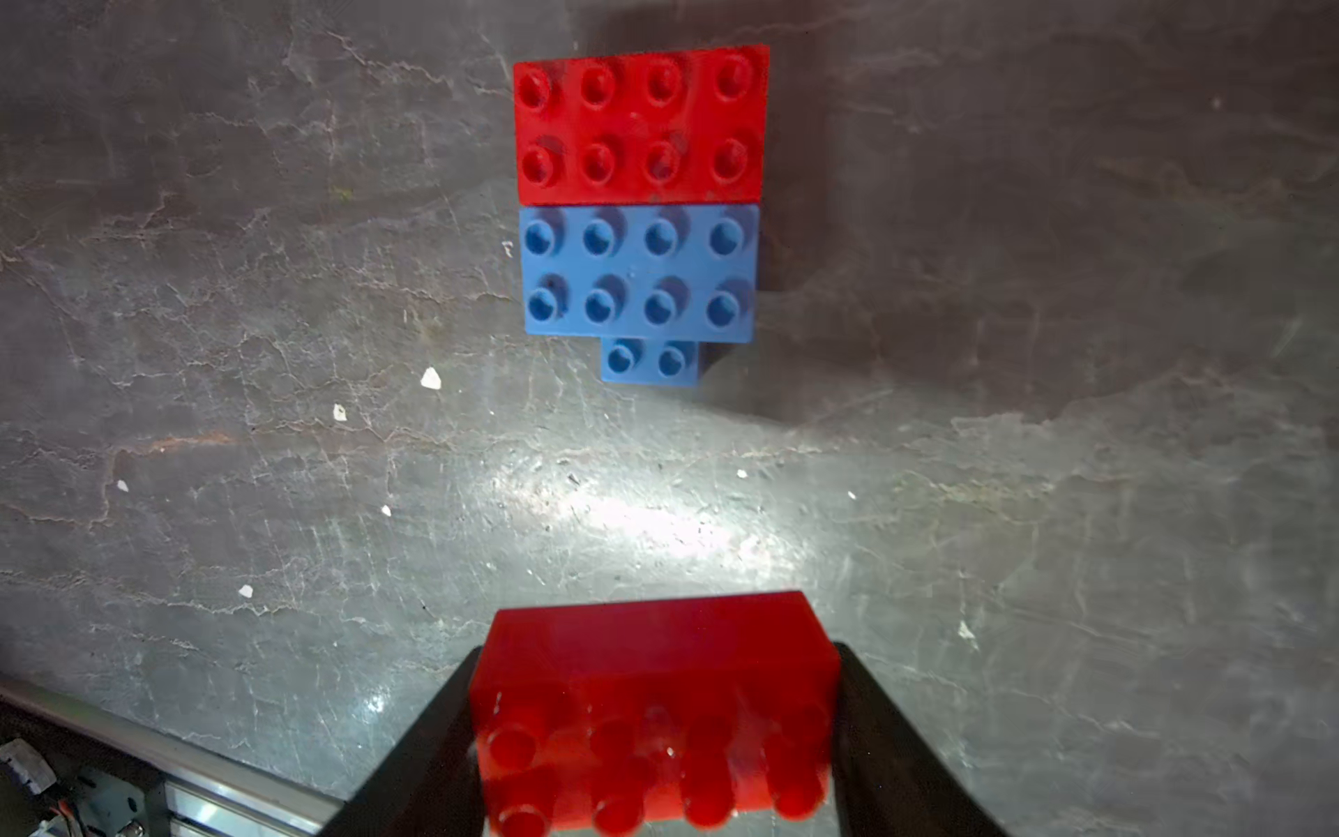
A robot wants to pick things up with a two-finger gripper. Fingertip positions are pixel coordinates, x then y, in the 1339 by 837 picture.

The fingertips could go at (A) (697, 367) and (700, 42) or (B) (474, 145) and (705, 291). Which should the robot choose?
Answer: A

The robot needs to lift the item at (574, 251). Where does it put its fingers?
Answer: [[626, 362], [665, 47]]

